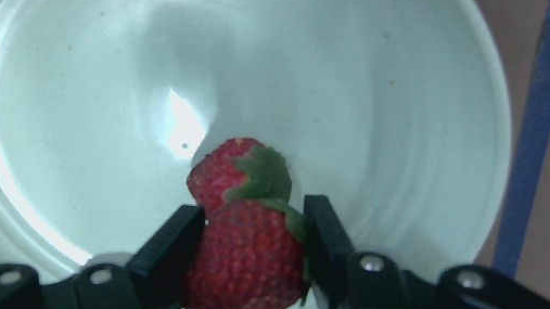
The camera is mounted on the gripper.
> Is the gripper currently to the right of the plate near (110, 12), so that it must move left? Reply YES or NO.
YES
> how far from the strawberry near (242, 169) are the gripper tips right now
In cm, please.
1.9 centimetres
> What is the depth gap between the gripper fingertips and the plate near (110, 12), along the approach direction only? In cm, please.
1.1 centimetres
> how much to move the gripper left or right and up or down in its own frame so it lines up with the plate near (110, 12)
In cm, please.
left: 4.4 centimetres, up: 6.6 centimetres
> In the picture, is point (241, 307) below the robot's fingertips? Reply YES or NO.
YES
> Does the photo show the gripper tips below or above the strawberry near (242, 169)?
below
